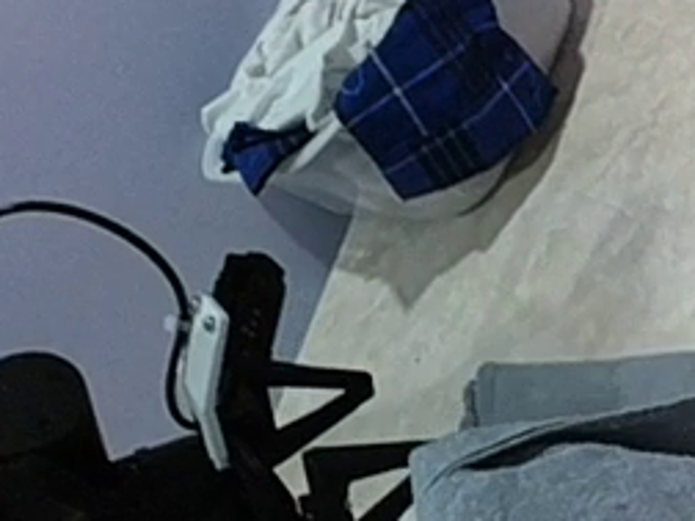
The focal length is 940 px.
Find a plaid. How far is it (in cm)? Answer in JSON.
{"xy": [445, 97], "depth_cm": 62.1}
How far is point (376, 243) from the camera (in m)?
0.845
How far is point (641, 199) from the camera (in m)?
0.568
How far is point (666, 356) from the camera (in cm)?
48.6
